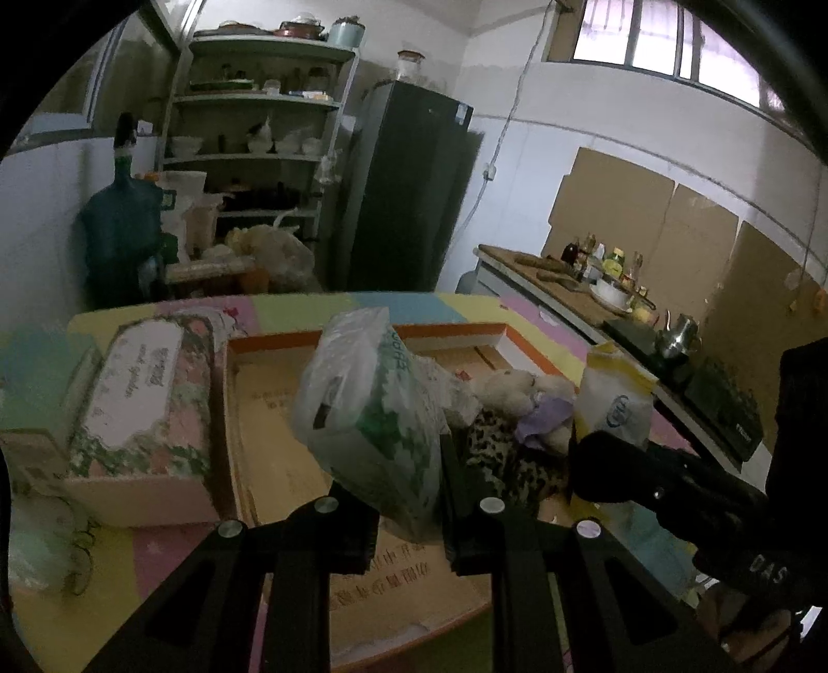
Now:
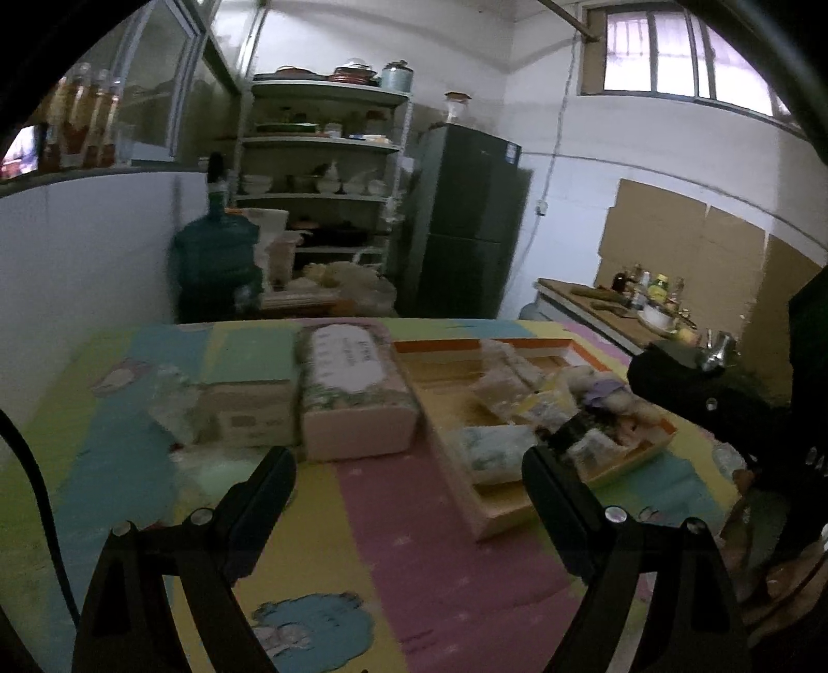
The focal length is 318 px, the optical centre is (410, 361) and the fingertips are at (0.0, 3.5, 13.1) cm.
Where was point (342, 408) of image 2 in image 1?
[95, 476]
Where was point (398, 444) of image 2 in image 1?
[201, 514]
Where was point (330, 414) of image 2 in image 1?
[82, 484]
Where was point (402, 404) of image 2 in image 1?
[174, 470]
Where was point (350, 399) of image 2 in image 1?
[106, 461]
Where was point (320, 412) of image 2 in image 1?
[73, 480]
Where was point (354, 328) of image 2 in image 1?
[168, 326]
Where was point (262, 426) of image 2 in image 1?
[52, 479]
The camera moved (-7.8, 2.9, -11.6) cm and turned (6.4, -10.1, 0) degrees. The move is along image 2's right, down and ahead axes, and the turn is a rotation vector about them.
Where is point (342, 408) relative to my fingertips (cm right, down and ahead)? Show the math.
Match in image 1: (95, 476)
Lens distortion: too large to triangulate
Depth ~ 21.3 cm
Right of the camera ~ -4.7 cm
Down from the camera ~ 3.3 cm
From the fingertips = (right, down, depth) - fingertips = (-4.7, 3.3, 21.3) - (0.0, 3.5, 13.1) = (-4.7, -0.2, 8.2) cm
Between the fingers? no
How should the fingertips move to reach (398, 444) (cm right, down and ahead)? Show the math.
Match in image 1: (201, 514)
Lens distortion: too large to triangulate
Depth ~ 24.8 cm
Right of the camera ~ -1.0 cm
Down from the camera ~ 6.7 cm
From the fingertips = (right, down, depth) - fingertips = (-1.0, 6.7, 24.8) - (0.0, 3.5, 13.1) = (-1.0, 3.2, 11.7) cm
Between the fingers? no
